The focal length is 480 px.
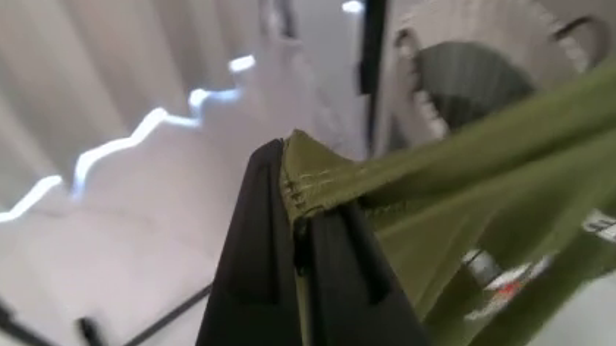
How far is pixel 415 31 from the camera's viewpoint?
1090mm

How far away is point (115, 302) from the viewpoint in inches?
44.19

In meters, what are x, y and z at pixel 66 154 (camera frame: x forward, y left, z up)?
(1.288, 0.690, 0.053)

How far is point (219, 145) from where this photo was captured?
1403 mm

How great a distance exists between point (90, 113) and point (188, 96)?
305 mm

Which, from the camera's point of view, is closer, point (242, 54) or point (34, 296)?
point (34, 296)

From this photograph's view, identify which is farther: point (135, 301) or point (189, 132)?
point (189, 132)

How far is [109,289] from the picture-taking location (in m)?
1.143

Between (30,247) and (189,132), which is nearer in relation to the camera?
(30,247)

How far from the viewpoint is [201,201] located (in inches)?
50.84

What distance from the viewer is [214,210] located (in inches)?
50.19

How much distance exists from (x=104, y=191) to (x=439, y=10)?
3.238 feet

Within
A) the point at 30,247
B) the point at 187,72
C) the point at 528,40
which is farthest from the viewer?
the point at 187,72

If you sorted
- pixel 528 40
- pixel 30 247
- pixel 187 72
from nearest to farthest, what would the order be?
pixel 528 40 < pixel 30 247 < pixel 187 72

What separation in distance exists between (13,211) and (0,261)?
0.153 metres

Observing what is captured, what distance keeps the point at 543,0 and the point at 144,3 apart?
1191 mm

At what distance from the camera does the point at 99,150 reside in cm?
137.6

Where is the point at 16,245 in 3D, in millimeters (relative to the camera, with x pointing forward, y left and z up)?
(1216, 797, -200)

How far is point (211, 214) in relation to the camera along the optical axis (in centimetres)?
126.6

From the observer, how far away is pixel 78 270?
3.847ft

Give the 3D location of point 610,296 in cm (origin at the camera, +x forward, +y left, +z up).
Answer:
(112.5, -65.0, -26.9)

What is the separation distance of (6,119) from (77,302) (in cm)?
49.0

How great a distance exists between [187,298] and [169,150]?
1.551ft
